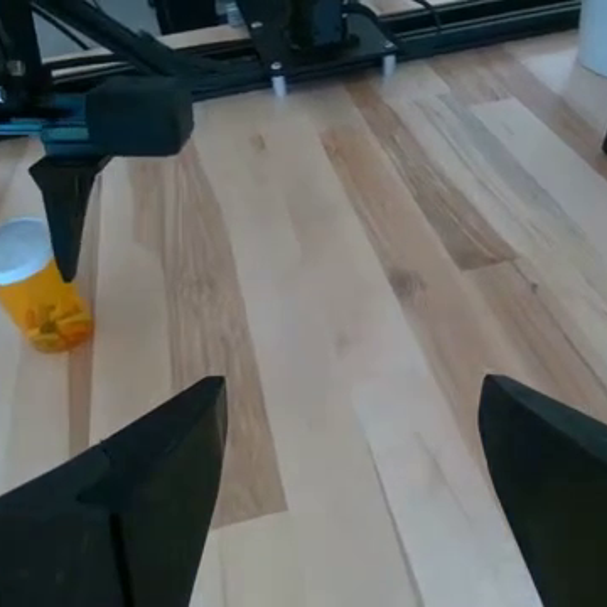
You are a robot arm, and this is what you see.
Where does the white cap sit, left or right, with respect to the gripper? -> Left
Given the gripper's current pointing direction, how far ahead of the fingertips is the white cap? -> 6.8 inches
